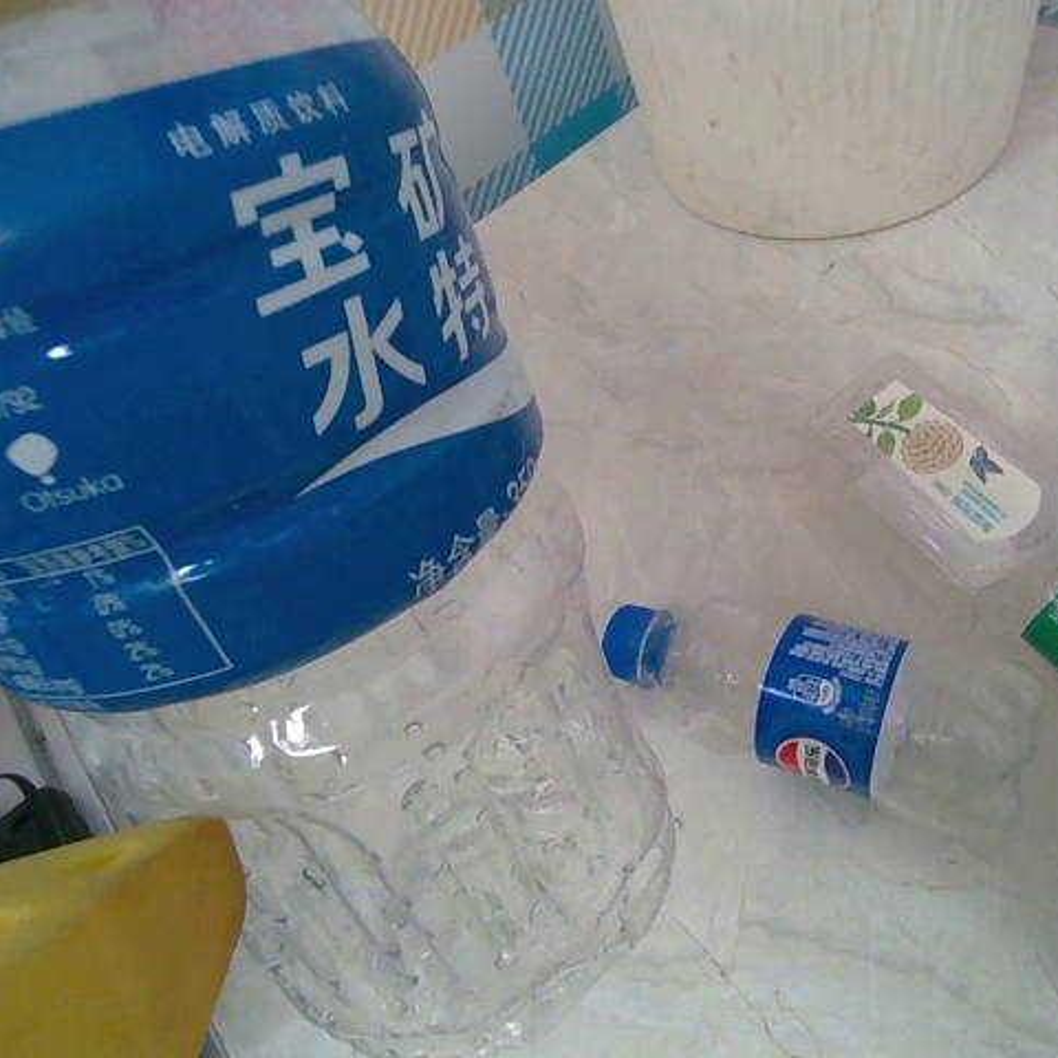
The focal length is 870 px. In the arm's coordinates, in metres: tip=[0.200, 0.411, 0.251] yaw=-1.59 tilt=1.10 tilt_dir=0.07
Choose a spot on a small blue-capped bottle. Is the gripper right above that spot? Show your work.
Small blue-capped bottle: pixel (834, 706)
Spot straight below the gripper: below the picture
Error right in the picture ≈ 0.023 m
Error up in the picture ≈ 0.094 m
Picture right, in the arm's axes = (cos(yaw), sin(yaw)) = (cos(-1.59), sin(-1.59)) = (-0.019, -1.000)
Picture up, in the arm's axes = (-sin(yaw), cos(yaw)) = (1.000, -0.019)
Move = error right × picture right + error up × picture up = 0.023 × (-0.019, -1.000) + 0.094 × (1.000, -0.019) = (0.094, -0.025) m
Goal = tip + move = (0.200, 0.411) + (0.094, -0.025) = (0.294, 0.386) m
Length of the move = √(0.094² + (-0.025)²) = 0.097 m
Lined up (within 0.02 m)? 0.097 ≥ 0.02, so no
